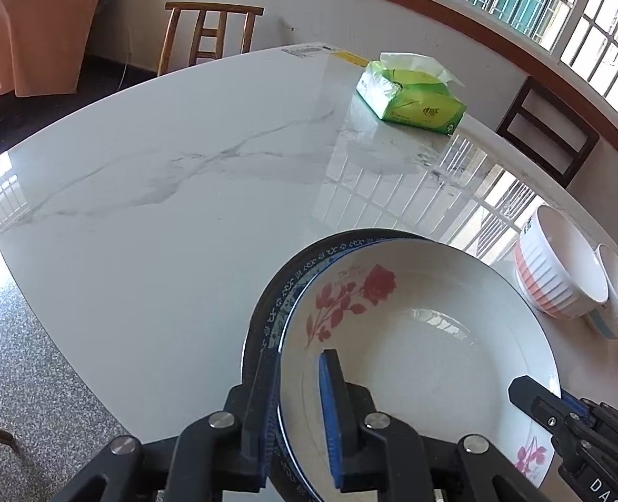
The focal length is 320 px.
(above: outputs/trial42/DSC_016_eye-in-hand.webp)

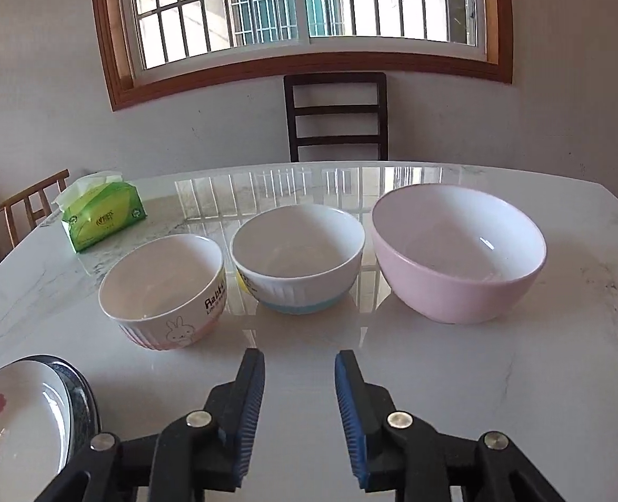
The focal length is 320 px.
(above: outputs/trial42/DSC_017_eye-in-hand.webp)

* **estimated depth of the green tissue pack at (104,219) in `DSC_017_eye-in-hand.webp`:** 16.5 in
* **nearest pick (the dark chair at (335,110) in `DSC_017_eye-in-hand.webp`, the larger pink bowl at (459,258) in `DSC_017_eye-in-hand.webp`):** the larger pink bowl
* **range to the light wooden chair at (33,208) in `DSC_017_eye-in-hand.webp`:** 43.6 in
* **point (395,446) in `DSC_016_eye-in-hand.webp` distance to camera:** 2.6 in
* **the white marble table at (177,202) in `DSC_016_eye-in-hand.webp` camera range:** 8.8 in
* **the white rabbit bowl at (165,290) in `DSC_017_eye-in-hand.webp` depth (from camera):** 11.4 in
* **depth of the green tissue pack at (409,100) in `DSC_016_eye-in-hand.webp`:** 14.6 in
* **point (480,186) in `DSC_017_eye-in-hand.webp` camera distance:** 19.0 in
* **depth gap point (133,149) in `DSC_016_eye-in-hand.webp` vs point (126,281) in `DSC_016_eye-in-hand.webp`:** 3.0 in
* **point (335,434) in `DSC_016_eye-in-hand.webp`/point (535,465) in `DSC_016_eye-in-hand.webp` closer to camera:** point (335,434) in `DSC_016_eye-in-hand.webp`
